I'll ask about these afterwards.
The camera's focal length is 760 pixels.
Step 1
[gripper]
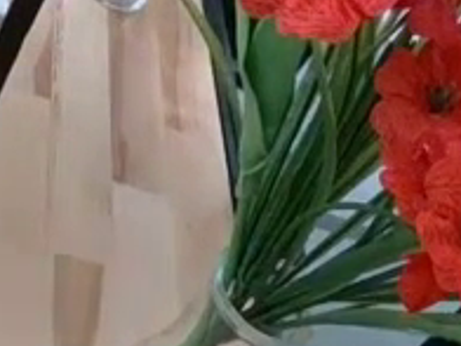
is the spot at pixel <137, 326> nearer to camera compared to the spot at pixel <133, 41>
Yes

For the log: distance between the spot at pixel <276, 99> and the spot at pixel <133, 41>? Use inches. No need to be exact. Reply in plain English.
~16 inches

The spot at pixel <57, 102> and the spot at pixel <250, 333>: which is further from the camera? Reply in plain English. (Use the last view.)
The spot at pixel <57, 102> is farther.

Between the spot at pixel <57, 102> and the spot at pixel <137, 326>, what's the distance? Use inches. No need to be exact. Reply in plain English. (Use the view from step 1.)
roughly 7 inches

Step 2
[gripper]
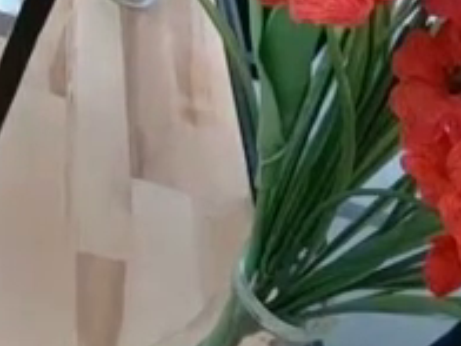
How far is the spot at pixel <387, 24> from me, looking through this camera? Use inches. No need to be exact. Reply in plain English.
I'd estimate 8 inches.

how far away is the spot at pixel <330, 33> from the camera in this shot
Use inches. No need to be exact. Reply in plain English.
About 8 inches.

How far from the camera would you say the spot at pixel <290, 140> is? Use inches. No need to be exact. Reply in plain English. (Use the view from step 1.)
9 inches from the camera.

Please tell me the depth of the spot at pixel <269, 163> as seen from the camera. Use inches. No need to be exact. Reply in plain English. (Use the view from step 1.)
I'd estimate 9 inches.

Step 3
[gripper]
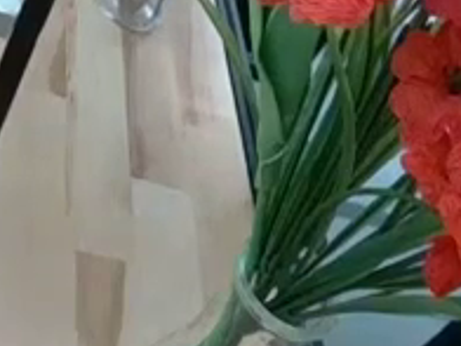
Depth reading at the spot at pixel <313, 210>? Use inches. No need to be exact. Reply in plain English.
Its depth is about 10 inches.

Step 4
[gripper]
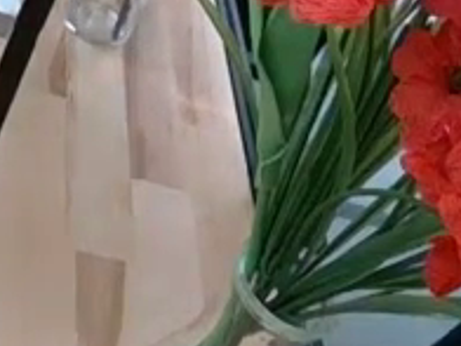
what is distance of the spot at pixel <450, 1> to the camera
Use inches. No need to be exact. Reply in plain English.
The depth is 8 inches.

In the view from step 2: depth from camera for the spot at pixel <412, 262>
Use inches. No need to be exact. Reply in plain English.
9 inches or so.

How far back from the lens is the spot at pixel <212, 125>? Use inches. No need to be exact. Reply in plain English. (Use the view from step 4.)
23 inches or so.

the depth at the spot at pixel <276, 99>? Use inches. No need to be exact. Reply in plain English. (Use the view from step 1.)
Its depth is about 9 inches.

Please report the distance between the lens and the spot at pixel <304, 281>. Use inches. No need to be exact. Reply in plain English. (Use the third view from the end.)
It's about 10 inches away.

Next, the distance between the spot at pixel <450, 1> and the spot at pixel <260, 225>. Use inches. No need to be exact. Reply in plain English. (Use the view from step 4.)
Roughly 4 inches.

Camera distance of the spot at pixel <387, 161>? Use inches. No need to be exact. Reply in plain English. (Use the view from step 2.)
9 inches from the camera.

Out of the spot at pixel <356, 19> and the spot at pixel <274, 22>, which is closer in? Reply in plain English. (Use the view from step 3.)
The spot at pixel <356, 19> is closer to the camera.

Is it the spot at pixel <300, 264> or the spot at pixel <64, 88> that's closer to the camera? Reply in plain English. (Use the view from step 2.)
It looks like the spot at pixel <300, 264> is nearer.

